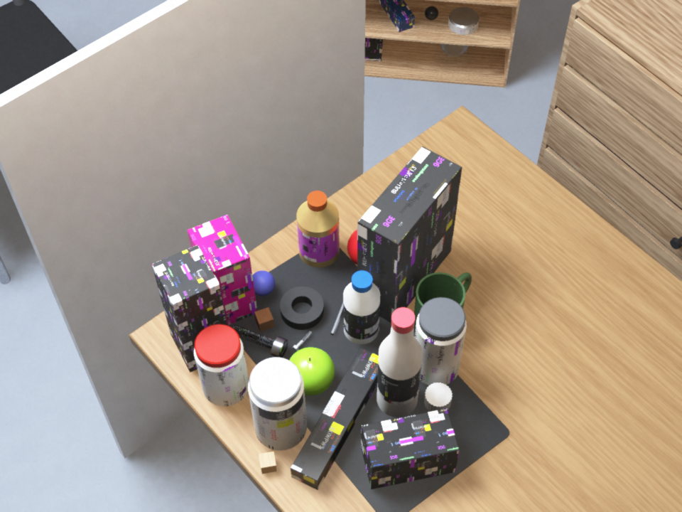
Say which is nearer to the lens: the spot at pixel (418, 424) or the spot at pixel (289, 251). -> The spot at pixel (418, 424)
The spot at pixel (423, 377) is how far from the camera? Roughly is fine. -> 1.6 meters
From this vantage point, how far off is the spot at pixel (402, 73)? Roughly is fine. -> 3.2 meters
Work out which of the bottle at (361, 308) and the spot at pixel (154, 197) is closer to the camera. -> The bottle at (361, 308)
